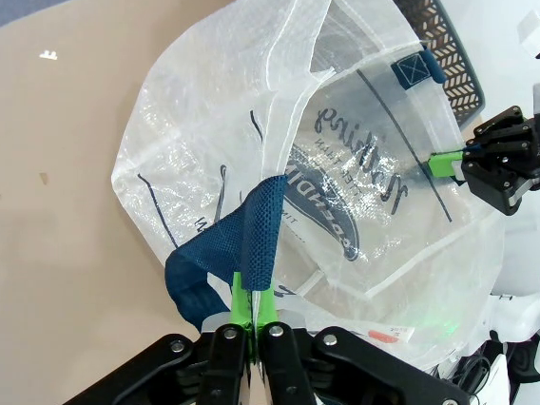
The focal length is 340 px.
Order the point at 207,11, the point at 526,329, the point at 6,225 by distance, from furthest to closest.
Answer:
the point at 526,329 > the point at 207,11 > the point at 6,225

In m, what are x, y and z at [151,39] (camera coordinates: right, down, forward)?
(-0.149, -0.205, 0.381)

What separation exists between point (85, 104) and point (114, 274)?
193 mm

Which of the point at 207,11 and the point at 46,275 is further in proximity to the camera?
the point at 207,11

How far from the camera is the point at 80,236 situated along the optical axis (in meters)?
0.328

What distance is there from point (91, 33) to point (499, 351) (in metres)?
1.449

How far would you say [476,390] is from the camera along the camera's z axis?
2.964ft

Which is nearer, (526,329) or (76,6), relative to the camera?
(76,6)

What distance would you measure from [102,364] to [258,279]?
0.301 m

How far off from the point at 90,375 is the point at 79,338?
0.143 feet

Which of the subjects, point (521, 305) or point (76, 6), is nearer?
point (76, 6)

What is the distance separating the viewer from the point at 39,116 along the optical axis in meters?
0.315

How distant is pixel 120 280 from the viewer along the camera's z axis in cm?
34.2

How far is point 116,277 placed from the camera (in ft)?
1.118

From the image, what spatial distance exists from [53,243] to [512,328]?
36.00 inches

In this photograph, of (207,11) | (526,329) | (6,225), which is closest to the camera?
(6,225)

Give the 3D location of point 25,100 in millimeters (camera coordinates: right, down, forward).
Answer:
(-276, -117, 307)

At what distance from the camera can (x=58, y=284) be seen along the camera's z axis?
31.0 centimetres

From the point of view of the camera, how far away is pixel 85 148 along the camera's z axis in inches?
13.31

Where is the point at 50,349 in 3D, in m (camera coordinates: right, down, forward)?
(-0.238, 0.156, 0.295)

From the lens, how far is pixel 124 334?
33.6 cm

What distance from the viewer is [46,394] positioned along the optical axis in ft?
0.924

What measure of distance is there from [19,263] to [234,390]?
334 millimetres
